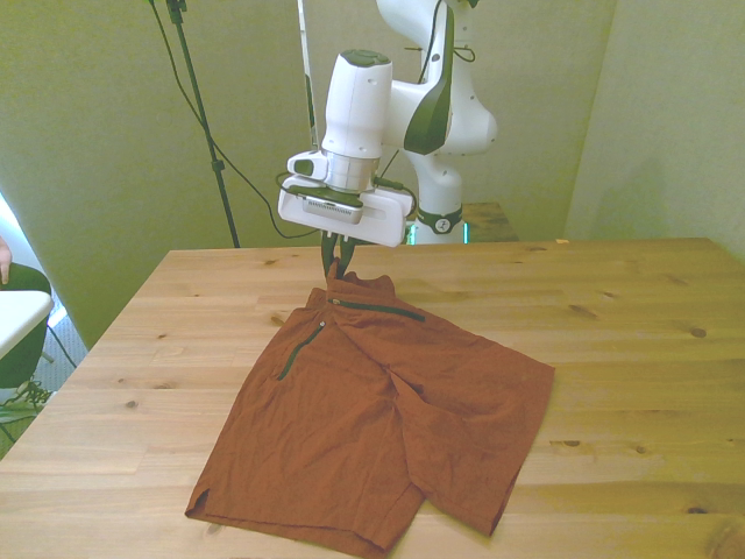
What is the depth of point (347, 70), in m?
0.584
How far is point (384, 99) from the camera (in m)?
0.609
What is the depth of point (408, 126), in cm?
67.2
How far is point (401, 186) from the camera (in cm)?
66.5
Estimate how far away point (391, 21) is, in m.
0.766
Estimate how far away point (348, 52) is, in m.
0.598
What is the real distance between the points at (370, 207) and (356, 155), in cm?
8.4
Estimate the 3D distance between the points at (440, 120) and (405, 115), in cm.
5.2
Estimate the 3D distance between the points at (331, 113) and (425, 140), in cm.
14.9
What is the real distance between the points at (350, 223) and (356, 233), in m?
0.018
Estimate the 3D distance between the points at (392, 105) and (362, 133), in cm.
8.8
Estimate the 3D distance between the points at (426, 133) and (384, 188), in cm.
10.0
